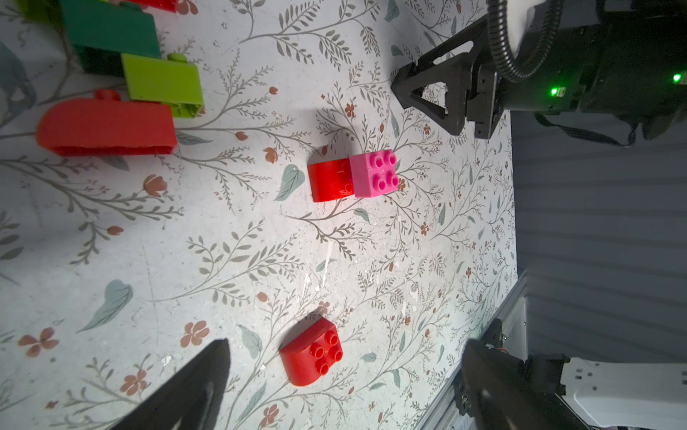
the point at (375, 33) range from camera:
0.258 m
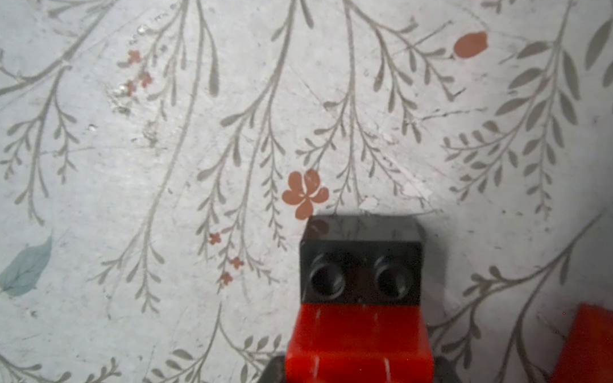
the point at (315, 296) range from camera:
0.102 m
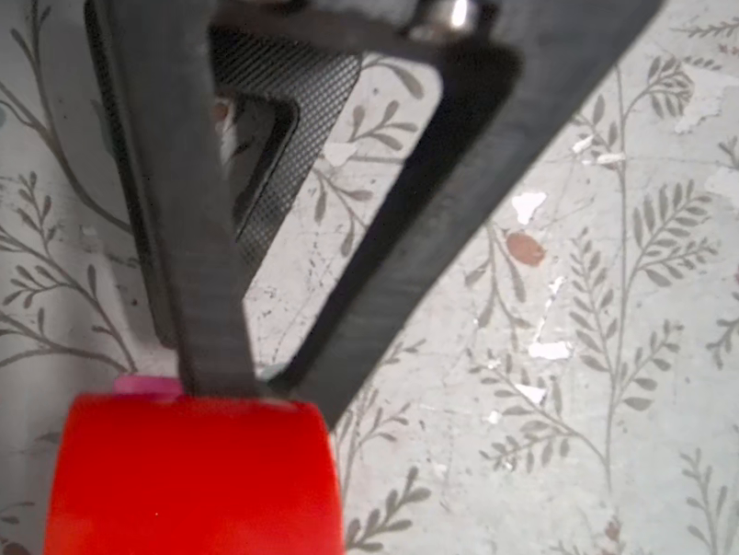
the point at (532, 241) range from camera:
0.186 m
